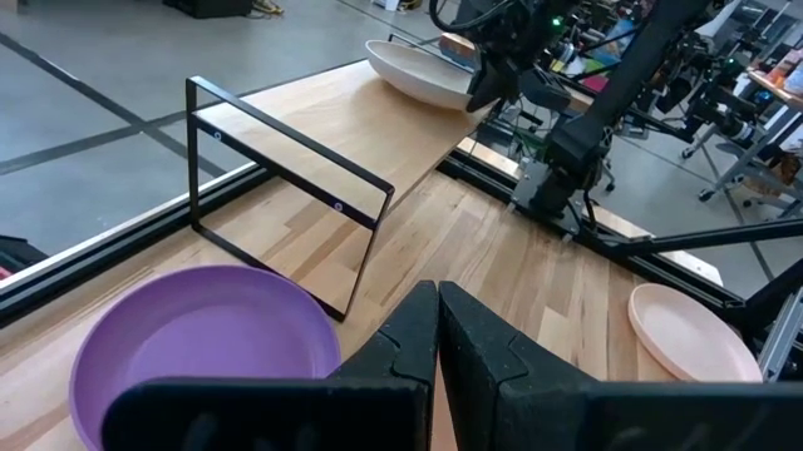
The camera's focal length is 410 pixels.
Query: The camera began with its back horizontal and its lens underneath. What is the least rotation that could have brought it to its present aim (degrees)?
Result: 53 deg
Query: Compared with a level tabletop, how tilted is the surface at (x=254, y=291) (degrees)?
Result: 37 deg
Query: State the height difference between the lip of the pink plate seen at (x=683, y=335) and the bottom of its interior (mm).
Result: 17 millimeters
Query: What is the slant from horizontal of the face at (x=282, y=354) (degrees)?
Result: 5 deg
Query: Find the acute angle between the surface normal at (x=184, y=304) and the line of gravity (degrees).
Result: 34 deg
